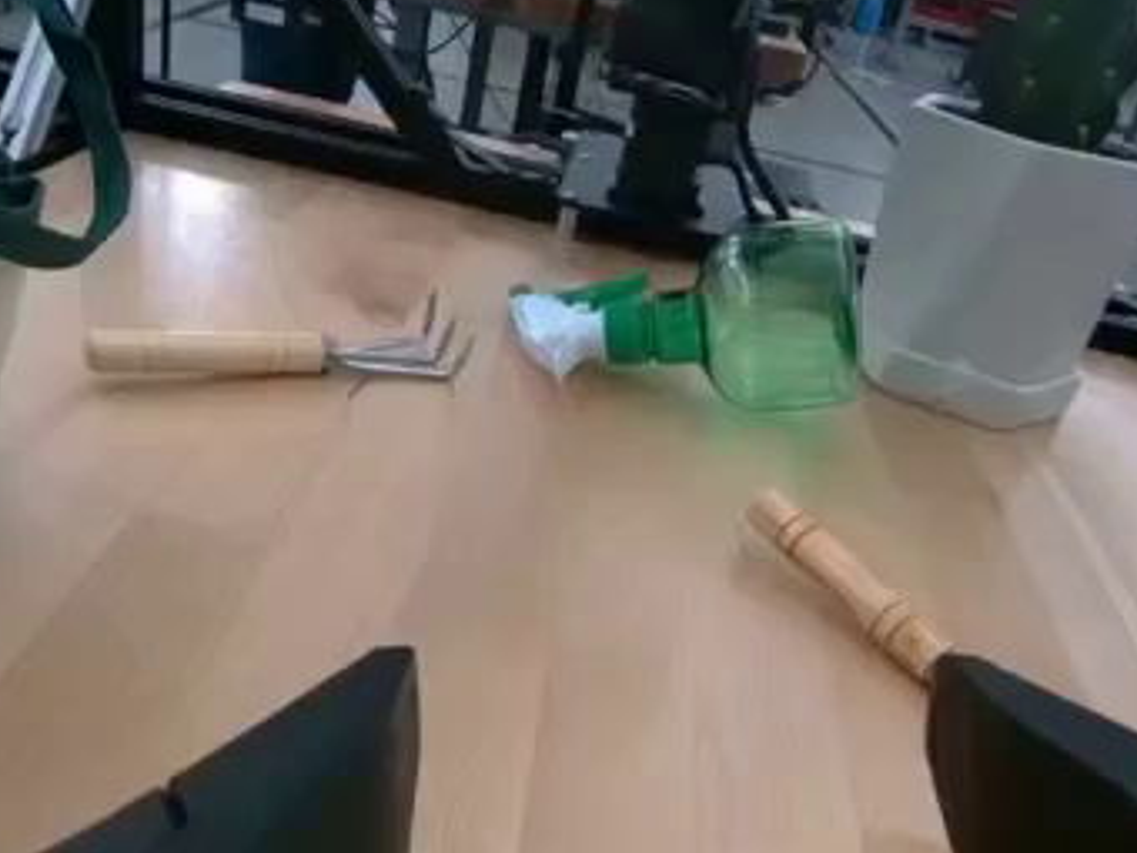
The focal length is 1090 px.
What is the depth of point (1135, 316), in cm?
72.7
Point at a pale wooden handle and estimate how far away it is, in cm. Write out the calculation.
Pixel: (132, 352)
Endpoints: (88, 351), (325, 355)
Size in pixels = sqrt((325 - 88)^2 + (355 - 351)^2) = 237 px
True size: about 9.1 cm
Depth = focal length * true size / size in pixels = 1090 * 9.1 / 237 = 41.9 cm
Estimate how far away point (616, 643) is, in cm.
34.6
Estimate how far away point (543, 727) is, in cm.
30.8
